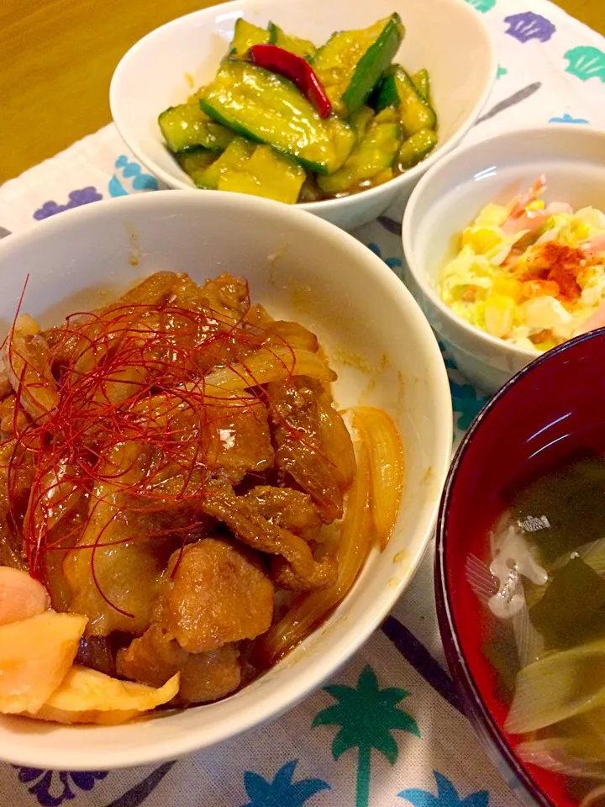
far object the pickled ginger slice located at (102, 698) vs the red dried chili pepper: The red dried chili pepper
the cucumber slice located at (276, 115) long side: 2.1 inches
the cucumber salad measured length: 3.8 inches
